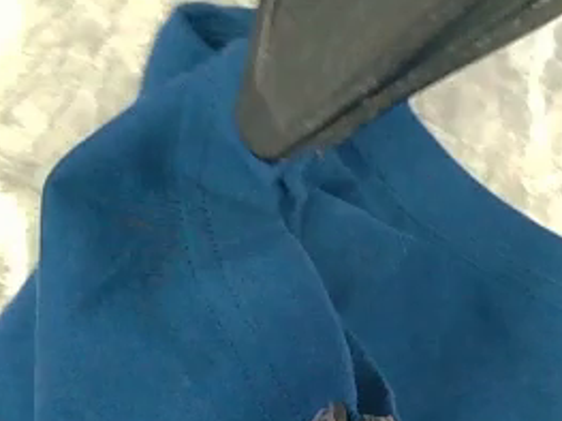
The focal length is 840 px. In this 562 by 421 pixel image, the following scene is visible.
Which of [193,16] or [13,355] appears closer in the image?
[13,355]

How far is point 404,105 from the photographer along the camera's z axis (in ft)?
0.91

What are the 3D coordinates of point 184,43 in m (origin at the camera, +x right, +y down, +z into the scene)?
(-0.027, -0.047, 0.256)

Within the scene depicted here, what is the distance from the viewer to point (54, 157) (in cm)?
26.2

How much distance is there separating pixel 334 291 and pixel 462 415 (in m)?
0.05

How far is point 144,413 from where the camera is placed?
21.0 cm

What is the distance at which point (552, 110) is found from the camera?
29.1 centimetres

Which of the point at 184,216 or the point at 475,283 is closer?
the point at 184,216

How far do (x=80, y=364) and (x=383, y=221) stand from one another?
10.2 cm

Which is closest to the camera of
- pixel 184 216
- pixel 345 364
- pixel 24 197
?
pixel 345 364

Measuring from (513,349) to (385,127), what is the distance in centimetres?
8.2

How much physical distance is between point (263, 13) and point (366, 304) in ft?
0.36

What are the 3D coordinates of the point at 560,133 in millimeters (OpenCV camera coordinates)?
(98, -27, 288)

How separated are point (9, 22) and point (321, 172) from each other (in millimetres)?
105

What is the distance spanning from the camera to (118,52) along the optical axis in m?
0.28

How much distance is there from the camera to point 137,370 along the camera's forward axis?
214 millimetres

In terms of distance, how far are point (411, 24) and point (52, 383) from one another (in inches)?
4.96

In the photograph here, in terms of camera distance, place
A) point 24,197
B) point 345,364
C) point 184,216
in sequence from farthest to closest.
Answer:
1. point 24,197
2. point 184,216
3. point 345,364

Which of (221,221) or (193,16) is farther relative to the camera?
(193,16)

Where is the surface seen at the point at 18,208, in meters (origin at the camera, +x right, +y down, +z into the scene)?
(-0.075, 0.000, 0.255)

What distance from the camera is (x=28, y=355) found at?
0.754 feet

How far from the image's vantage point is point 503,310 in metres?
0.26

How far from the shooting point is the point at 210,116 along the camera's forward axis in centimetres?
23.2
